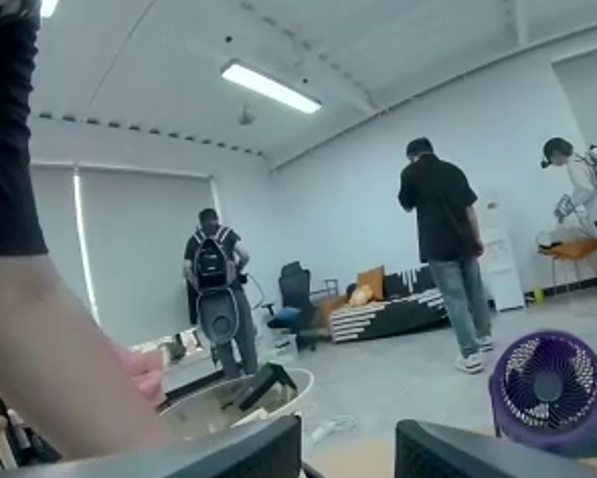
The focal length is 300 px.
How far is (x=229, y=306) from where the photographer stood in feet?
8.000

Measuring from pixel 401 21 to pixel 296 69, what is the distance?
3.614ft

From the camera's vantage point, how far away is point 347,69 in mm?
3073

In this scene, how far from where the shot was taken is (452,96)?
3148 mm

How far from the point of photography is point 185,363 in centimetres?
303.7

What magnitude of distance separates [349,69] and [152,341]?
355.5 cm

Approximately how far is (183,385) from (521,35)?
4.894m

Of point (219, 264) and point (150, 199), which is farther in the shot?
point (150, 199)

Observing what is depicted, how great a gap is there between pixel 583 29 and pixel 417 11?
203.7cm

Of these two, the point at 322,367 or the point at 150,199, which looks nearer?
the point at 322,367

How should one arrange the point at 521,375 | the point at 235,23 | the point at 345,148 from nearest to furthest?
the point at 521,375
the point at 235,23
the point at 345,148

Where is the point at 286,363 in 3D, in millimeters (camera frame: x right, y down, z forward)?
(-156, 1319, 3115)

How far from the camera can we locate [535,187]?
260.5 centimetres

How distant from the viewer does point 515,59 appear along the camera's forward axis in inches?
105.32

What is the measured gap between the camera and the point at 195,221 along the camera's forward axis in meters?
3.910

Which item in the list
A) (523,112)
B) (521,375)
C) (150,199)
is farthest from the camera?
(150,199)

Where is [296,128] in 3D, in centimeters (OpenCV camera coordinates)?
(-5.2, -153.2, 420.8)

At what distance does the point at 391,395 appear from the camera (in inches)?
63.72

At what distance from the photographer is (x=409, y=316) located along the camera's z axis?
114.35 inches

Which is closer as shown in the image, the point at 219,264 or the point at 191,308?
the point at 219,264

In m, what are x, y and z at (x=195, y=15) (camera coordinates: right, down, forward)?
(-0.805, -1.649, 2.032)

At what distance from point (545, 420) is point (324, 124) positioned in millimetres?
4271

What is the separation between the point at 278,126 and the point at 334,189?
3.704 ft
